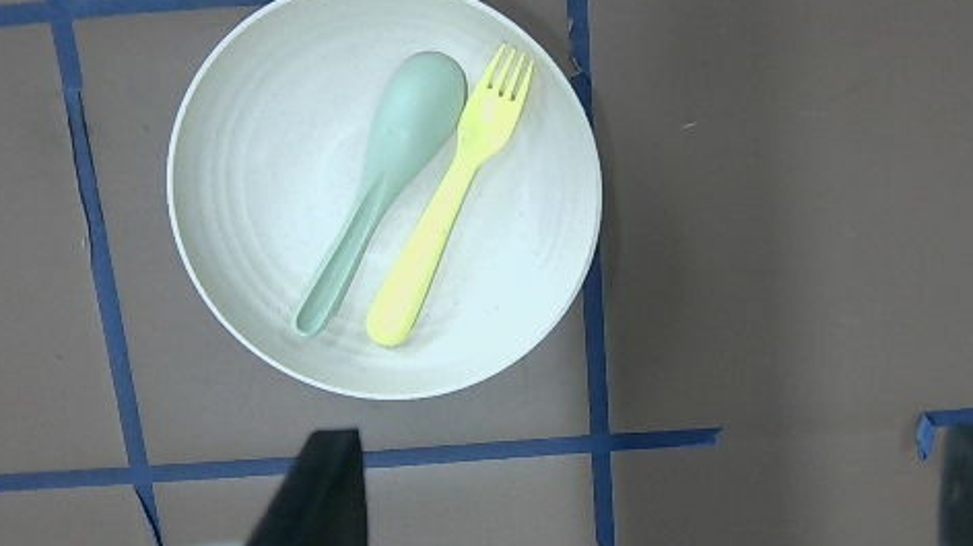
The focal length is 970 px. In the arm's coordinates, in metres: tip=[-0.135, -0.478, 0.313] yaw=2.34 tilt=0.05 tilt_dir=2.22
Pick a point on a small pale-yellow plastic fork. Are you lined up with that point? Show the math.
Small pale-yellow plastic fork: pixel (493, 108)
Going straight down, the gripper lands at: (591, 168)
Error right in the image: about -0.045 m
Error up in the image: about 0.028 m
Image right, in the arm's axes = (cos(yaw), sin(yaw)) = (cos(2.34), sin(2.34)) = (-0.696, 0.718)
Image up, in the arm's axes = (-sin(yaw), cos(yaw)) = (-0.718, -0.696)
Move = error right * image right + error up * image up = -0.045 * (-0.696, 0.718) + 0.028 * (-0.718, -0.696) = (0.011, -0.052) m
Goal = tip + move = (-0.135, -0.478) + (0.011, -0.052) = (-0.124, -0.530) m
Distance to move = sqrt(0.011^2 + (-0.052)^2) = 0.053 m
Lined up (within 0.02 m)? 0.053 >= 0.02, so no
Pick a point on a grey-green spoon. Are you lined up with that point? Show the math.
Grey-green spoon: pixel (415, 118)
Going straight down, the gripper lands at: (591, 168)
Error right in the image: about -0.081 m
Error up in the image: about 0.024 m
Image right, in the arm's axes = (cos(yaw), sin(yaw)) = (cos(2.34), sin(2.34)) = (-0.696, 0.718)
Image up, in the arm's axes = (-sin(yaw), cos(yaw)) = (-0.718, -0.696)
Move = error right * image right + error up * image up = -0.081 * (-0.696, 0.718) + 0.024 * (-0.718, -0.696) = (0.039, -0.075) m
Goal = tip + move = (-0.135, -0.478) + (0.039, -0.075) = (-0.096, -0.553) m
Distance to move = sqrt(0.039^2 + (-0.075)^2) = 0.085 m
Lined up (within 0.02 m)? 0.085 >= 0.02, so no
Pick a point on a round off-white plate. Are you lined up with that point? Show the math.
Round off-white plate: pixel (264, 163)
Going straight down, the gripper lands at: (591, 168)
Error right in the image: about -0.156 m
Error up in the image: about 0.003 m
Image right, in the arm's axes = (cos(yaw), sin(yaw)) = (cos(2.34), sin(2.34)) = (-0.696, 0.718)
Image up, in the arm's axes = (-sin(yaw), cos(yaw)) = (-0.718, -0.696)
Move = error right * image right + error up * image up = -0.156 * (-0.696, 0.718) + 0.003 * (-0.718, -0.696) = (0.106, -0.114) m
Goal = tip + move = (-0.135, -0.478) + (0.106, -0.114) = (-0.029, -0.592) m
Distance to move = sqrt(0.106^2 + (-0.114)^2) = 0.156 m
Lined up (within 0.02 m)? 0.156 >= 0.02, so no
